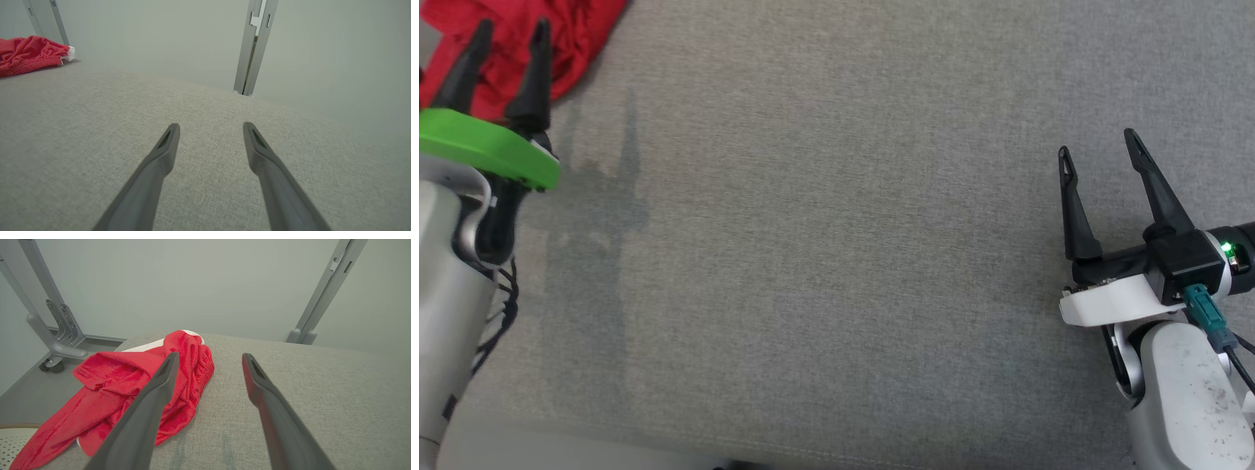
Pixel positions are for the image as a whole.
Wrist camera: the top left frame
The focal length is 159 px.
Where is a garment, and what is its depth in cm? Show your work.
Position in the image: (30, 53)
Edge pixels: (34, 35), (38, 69)
Apparent size = sqrt((38 - 34)^2 + (69 - 35)^2) = 34 px
Physical size ≈ 7.0 cm
Distance = focal length * physical size / apparent size = 159 * 7.0 / 34 = 32.7 cm
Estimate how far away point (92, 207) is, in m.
0.111
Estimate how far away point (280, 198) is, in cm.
6.1
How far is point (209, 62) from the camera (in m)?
0.609
